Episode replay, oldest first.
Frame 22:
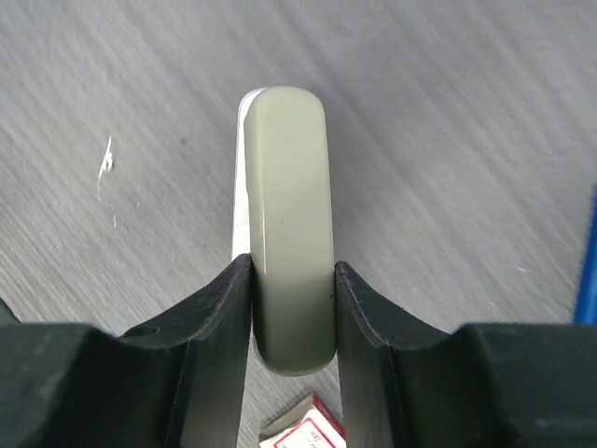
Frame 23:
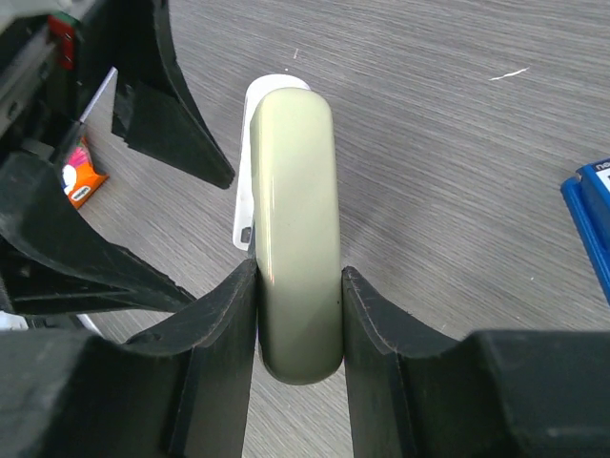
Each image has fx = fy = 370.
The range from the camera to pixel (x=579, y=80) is 24.6 cm.
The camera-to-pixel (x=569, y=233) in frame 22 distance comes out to 20.2 cm.
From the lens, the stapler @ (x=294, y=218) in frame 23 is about 12.6 cm away.
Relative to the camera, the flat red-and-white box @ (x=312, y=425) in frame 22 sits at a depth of 20.0 cm.
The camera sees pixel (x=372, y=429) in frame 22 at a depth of 7.5 cm.
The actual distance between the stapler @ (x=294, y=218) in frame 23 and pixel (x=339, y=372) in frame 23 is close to 17.6 cm.
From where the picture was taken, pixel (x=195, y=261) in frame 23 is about 34.1 cm away.
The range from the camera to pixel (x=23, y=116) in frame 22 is 20.2 cm.
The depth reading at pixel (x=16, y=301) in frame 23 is 15.5 cm.
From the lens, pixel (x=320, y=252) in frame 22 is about 12.6 cm away.
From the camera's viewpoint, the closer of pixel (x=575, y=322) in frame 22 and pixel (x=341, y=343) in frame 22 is pixel (x=341, y=343) in frame 22.
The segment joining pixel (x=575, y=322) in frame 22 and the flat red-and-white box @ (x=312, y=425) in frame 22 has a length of 16.0 cm.
